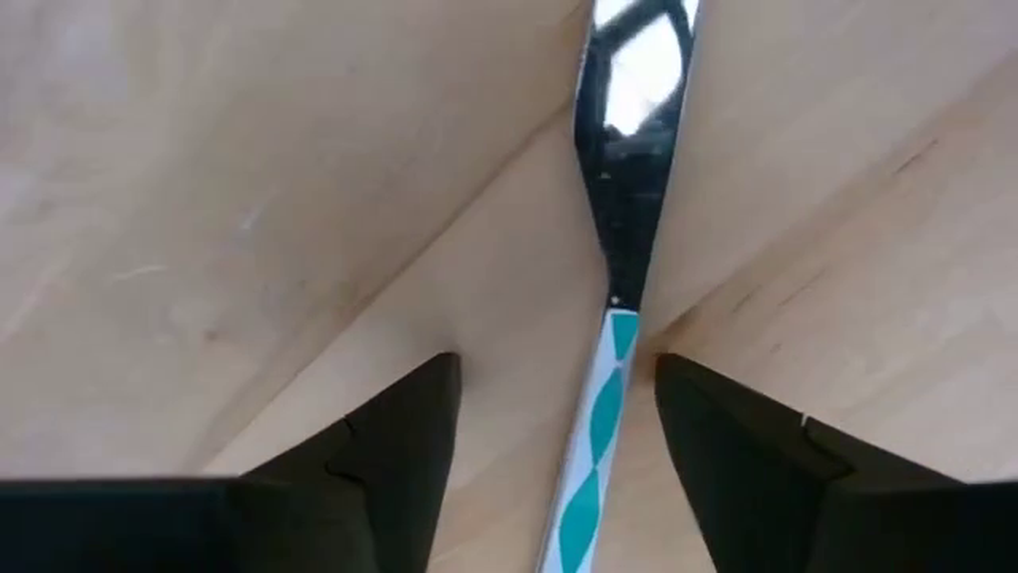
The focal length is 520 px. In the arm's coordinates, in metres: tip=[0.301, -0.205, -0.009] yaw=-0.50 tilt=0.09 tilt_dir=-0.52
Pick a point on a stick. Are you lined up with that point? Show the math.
Stick: at (597, 430)
Spot straight below the gripper: (560, 379)
Error right in the image ≈ 0.008 m
Error up in the image ≈ -0.010 m
Image right, in the arm's axes = (cos(yaw), sin(yaw)) = (cos(-0.50), sin(-0.50)) = (0.878, -0.479)
Image up, in the arm's axes = (-sin(yaw), cos(yaw)) = (0.479, 0.878)
Move = error right · image right + error up · image up = 0.008 · (0.878, -0.479) + (-0.010) · (0.479, 0.878) = (0.002, -0.013) m
Goal = tip + move = (0.301, -0.205) + (0.002, -0.013) = (0.303, -0.218) m
Length of the move = √(0.002² + (-0.013)²) = 0.013 m
Lined up (within 0.02 m)? 0.013 < 0.02, so yes
